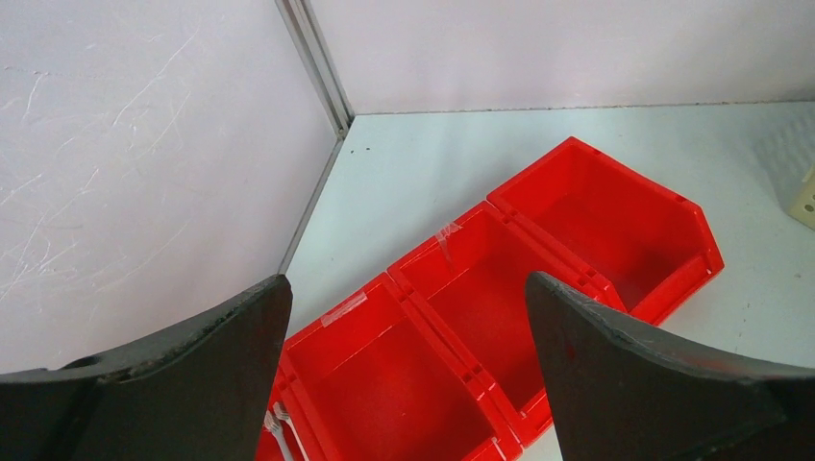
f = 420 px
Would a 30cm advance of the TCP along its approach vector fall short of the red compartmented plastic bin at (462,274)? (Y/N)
N
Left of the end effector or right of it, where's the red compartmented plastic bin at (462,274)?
right
